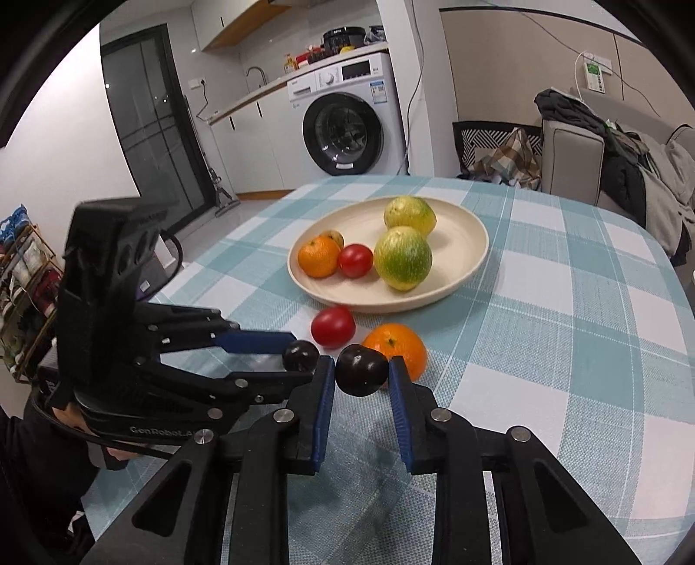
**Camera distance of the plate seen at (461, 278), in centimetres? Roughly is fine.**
The camera is separated from the plate seen at (461, 278) by 18 centimetres.

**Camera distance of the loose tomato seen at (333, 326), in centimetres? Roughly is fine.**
The camera is separated from the loose tomato seen at (333, 326) by 18 centimetres.

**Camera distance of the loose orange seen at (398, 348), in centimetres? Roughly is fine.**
The camera is separated from the loose orange seen at (398, 348) by 15 centimetres.

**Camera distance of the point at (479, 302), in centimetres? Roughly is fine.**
The camera is separated from the point at (479, 302) by 20 centimetres.

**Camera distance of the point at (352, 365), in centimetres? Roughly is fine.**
The camera is separated from the point at (352, 365) by 12 centimetres.

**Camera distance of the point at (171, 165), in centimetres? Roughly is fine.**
The camera is separated from the point at (171, 165) by 162 centimetres.

